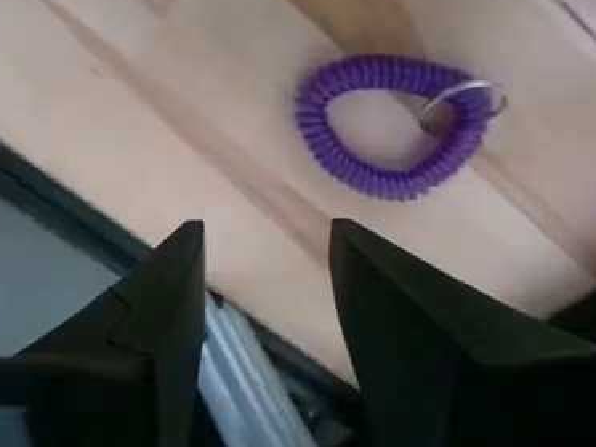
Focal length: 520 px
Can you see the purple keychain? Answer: Yes
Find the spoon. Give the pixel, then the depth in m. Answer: No spoon visible
